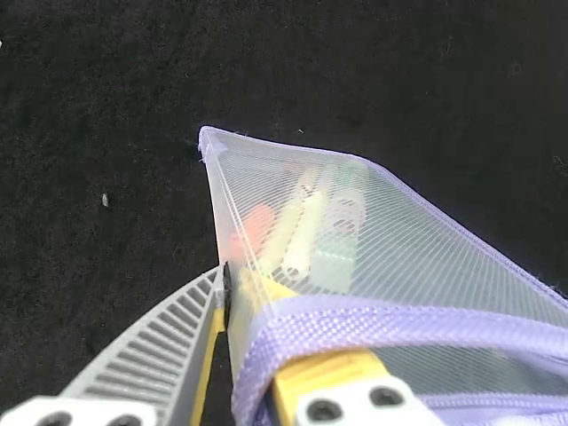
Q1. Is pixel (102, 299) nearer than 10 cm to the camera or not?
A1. No

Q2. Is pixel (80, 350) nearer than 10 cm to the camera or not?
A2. No

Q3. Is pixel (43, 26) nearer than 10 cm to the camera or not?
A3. No

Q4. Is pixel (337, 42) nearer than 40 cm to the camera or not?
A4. Yes

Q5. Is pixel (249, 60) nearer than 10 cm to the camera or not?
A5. No

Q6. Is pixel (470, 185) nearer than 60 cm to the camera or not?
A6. Yes

